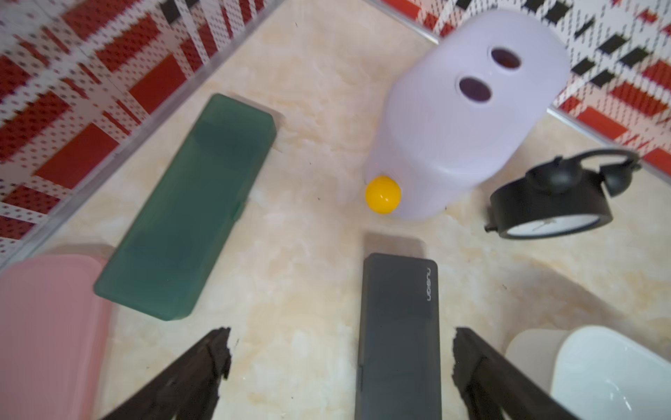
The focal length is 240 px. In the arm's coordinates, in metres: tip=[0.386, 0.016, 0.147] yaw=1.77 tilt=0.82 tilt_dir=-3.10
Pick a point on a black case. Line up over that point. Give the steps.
Black case: pixel (399, 331)
Spot straight below the gripper: (315, 315)
Error right in the image ≈ 0.072 m
Error up in the image ≈ -0.012 m
Image right, in the arm's axes = (cos(yaw), sin(yaw)) = (cos(1.77), sin(1.77)) = (-0.198, 0.980)
Image up, in the arm's axes = (-sin(yaw), cos(yaw)) = (-0.980, -0.198)
Move = error right * image right + error up * image up = 0.072 * (-0.198, 0.980) + (-0.012) * (-0.980, -0.198) = (-0.002, 0.073) m
Target = tip + move = (0.386, 0.016) + (-0.002, 0.073) = (0.384, 0.089) m
Distance to move = sqrt((-0.002)^2 + 0.073^2) = 0.073 m
Lined up before moving (within 0.02 m)? 0.073 >= 0.02, so no
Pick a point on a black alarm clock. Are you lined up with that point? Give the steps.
Black alarm clock: pixel (555, 203)
Spot straight below the gripper: (315, 315)
Error right in the image ≈ 0.197 m
Error up in the image ≈ 0.086 m
Image right, in the arm's axes = (cos(yaw), sin(yaw)) = (cos(1.77), sin(1.77)) = (-0.198, 0.980)
Image up, in the arm's axes = (-sin(yaw), cos(yaw)) = (-0.980, -0.198)
Move = error right * image right + error up * image up = 0.197 * (-0.198, 0.980) + 0.086 * (-0.980, -0.198) = (-0.123, 0.176) m
Target = tip + move = (0.386, 0.016) + (-0.123, 0.176) = (0.263, 0.192) m
Distance to move = sqrt((-0.123)^2 + 0.176^2) = 0.215 m
Lined up (within 0.02 m)? 0.215 >= 0.02, so no
